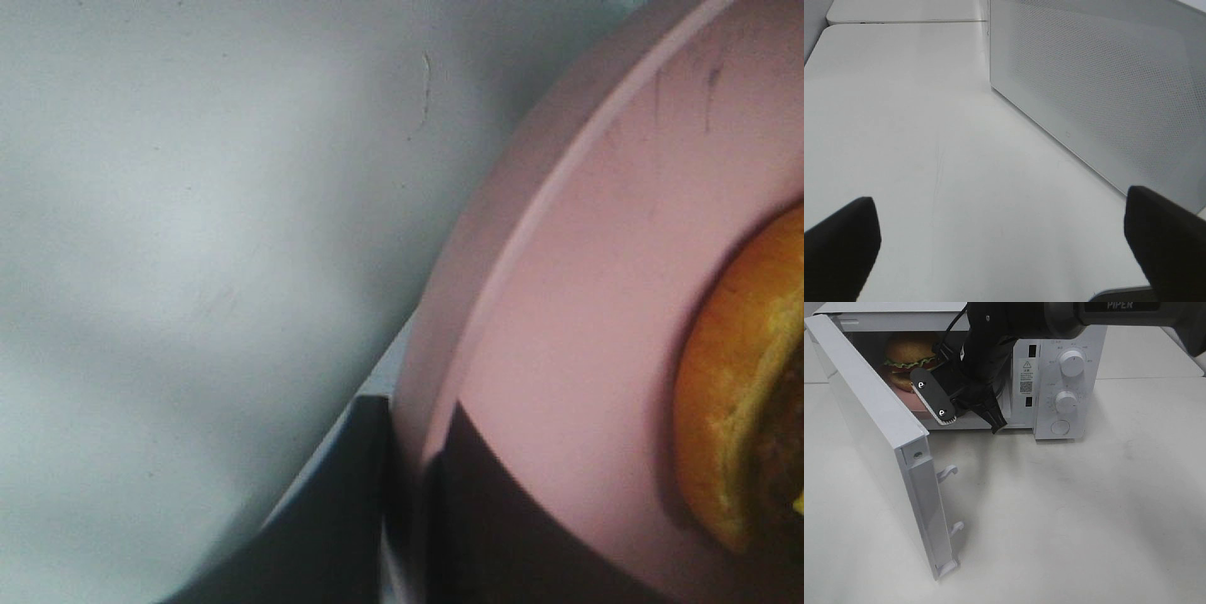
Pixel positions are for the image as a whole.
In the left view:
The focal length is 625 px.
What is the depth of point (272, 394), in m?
0.230
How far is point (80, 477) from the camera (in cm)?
20.2
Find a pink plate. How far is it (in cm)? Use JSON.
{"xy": [565, 315], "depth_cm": 12.0}
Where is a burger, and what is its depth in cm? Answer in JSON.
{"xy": [729, 415], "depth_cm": 13.2}
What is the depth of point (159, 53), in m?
0.176
